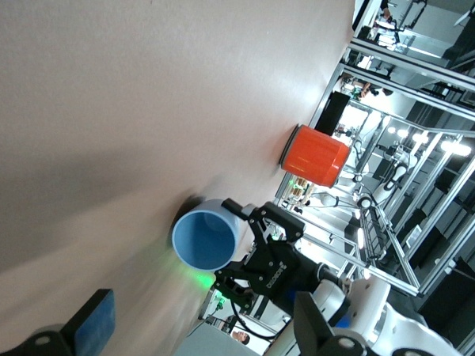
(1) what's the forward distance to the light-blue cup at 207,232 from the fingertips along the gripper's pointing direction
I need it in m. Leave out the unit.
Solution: 0.289
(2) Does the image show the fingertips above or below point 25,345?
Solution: above
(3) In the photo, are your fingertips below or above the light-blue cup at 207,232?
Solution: below
